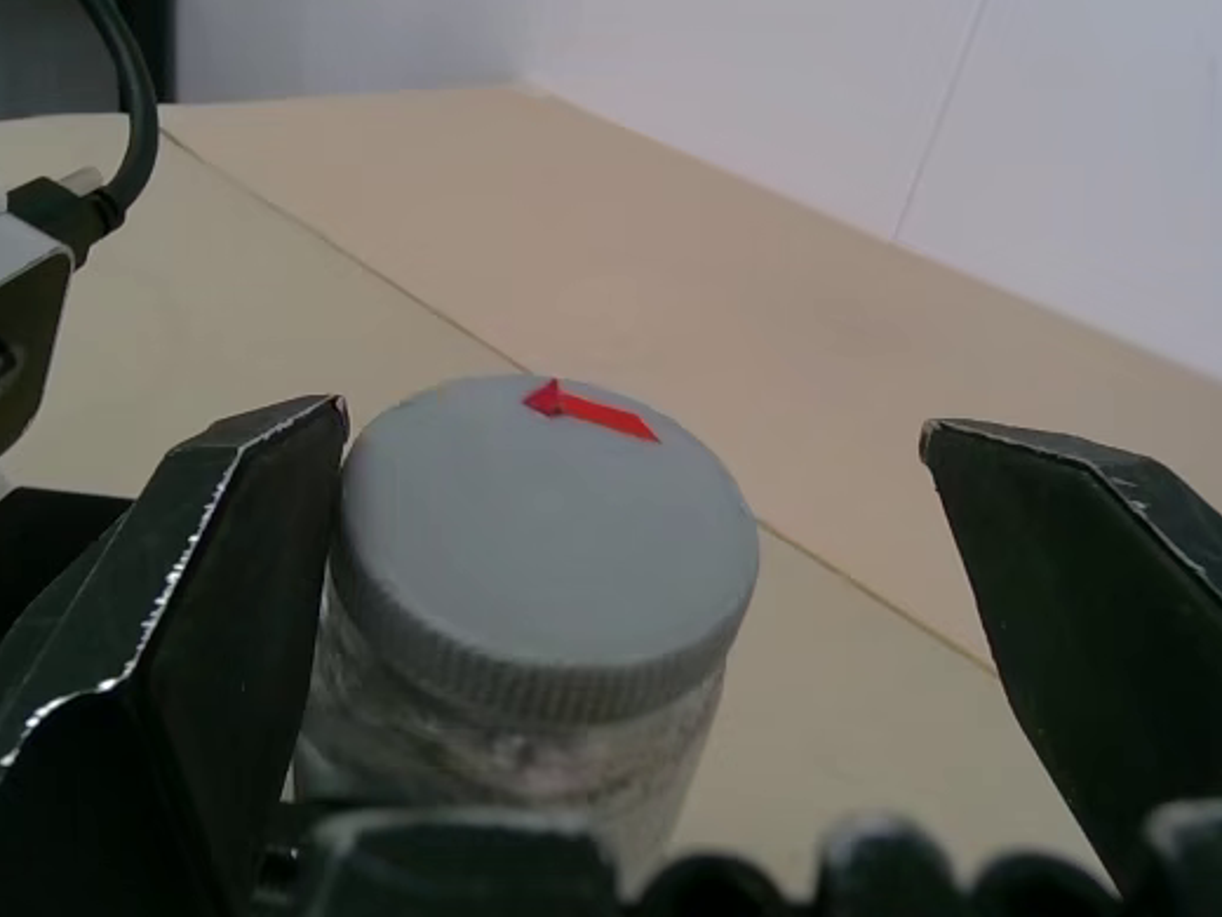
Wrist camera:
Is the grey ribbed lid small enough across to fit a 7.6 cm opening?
yes
